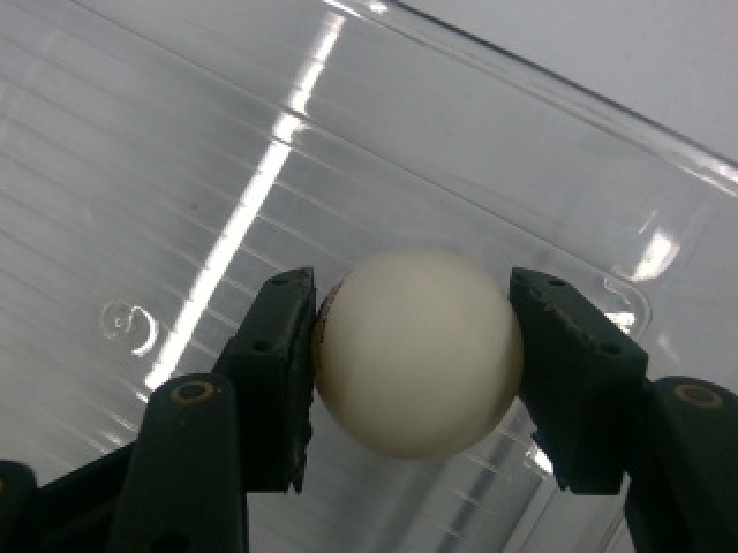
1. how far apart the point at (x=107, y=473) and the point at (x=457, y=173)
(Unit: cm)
11.1 centimeters
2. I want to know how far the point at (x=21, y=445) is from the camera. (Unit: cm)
15.6 centimeters
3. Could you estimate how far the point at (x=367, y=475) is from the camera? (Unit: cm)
14.5 centimeters
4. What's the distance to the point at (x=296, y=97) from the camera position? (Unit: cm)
14.6 centimeters
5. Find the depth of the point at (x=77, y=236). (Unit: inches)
6.0 inches
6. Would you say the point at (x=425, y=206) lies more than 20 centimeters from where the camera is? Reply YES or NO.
NO
